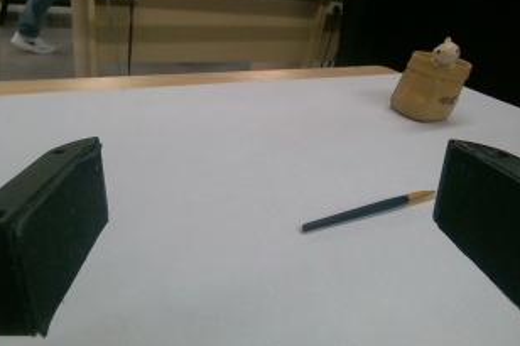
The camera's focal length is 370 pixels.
(1) Which is at less depth: the pencil or the small tan cup?
Solution: pencil
(2) Can the hand, opened 4 centimetres, get around the small tan cup? True or false?
Solution: False.
